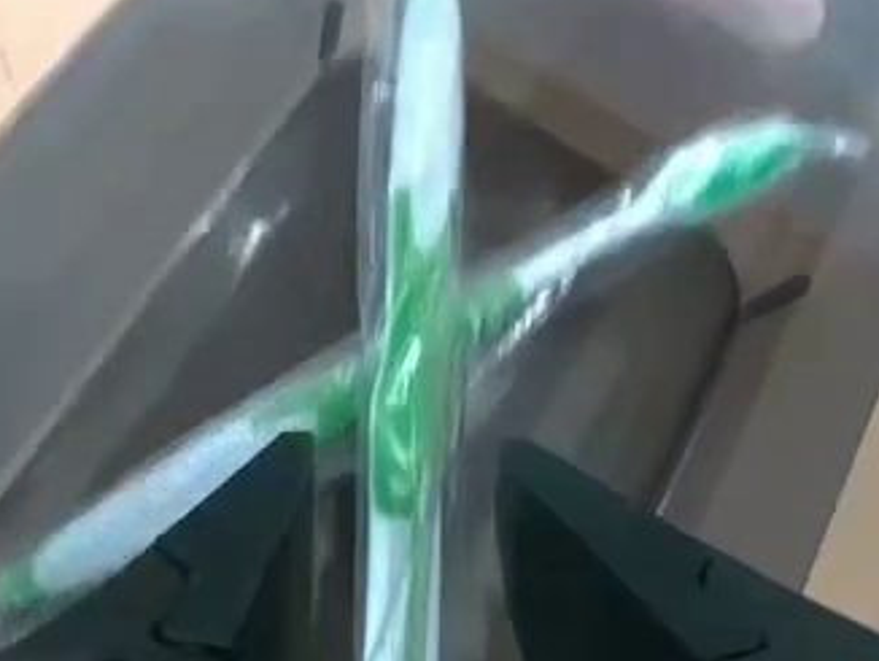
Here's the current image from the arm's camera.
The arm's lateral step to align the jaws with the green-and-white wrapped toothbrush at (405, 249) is 0.5 cm right.
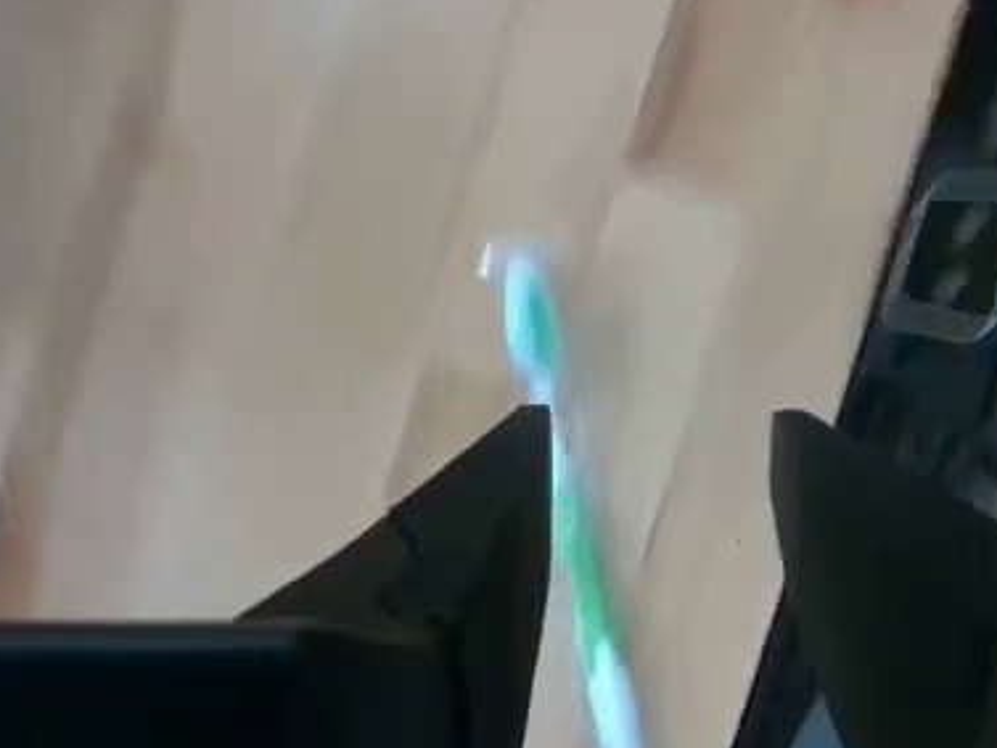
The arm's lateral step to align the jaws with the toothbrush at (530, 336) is 2.5 cm left.
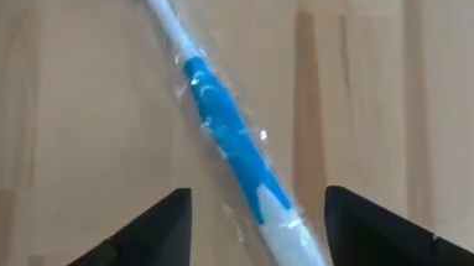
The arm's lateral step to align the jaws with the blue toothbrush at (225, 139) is 1.1 cm left.
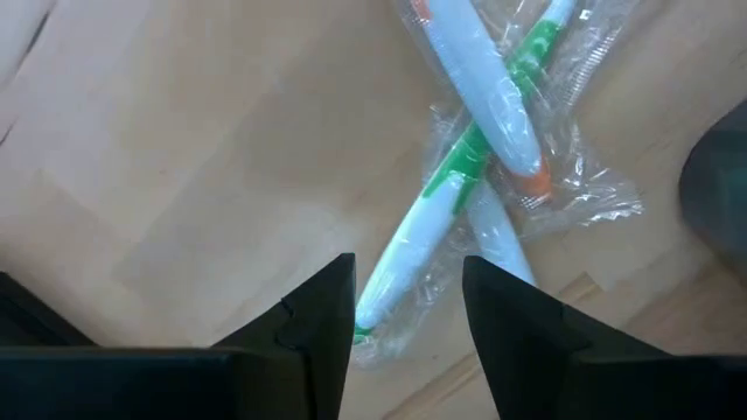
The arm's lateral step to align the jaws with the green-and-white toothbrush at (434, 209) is 0.8 cm right.
